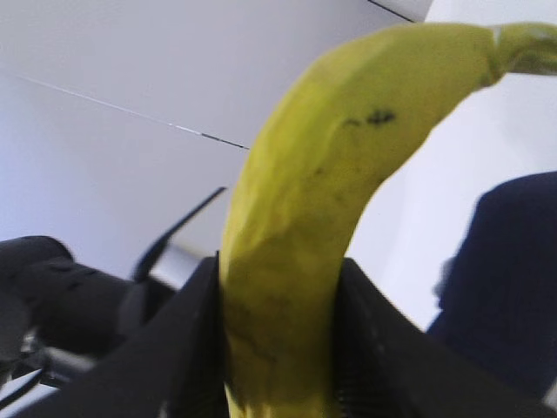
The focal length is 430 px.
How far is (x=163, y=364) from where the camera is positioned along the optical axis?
6.9 cm

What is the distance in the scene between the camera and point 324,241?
0.091 meters

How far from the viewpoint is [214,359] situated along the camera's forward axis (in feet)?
0.311

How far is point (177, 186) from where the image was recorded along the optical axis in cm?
90.4

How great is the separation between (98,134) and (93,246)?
9.56 inches

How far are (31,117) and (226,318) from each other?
0.865 meters

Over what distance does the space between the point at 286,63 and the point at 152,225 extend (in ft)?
1.455

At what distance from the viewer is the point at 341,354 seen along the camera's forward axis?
98 mm

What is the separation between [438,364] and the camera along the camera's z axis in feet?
0.226

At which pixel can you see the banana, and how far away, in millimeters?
(297, 261), 90 millimeters

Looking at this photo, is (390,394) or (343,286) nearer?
(390,394)

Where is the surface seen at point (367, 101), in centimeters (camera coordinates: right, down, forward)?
(1.8, -1.9, 8.8)

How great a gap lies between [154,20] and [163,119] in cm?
18.3

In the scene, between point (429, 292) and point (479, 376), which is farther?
point (429, 292)

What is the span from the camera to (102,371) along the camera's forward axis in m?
0.068

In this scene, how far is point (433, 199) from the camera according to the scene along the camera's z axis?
1.570 feet

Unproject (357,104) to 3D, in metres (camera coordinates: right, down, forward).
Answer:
(0.016, -0.018, 0.088)

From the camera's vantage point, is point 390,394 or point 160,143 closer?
point 390,394
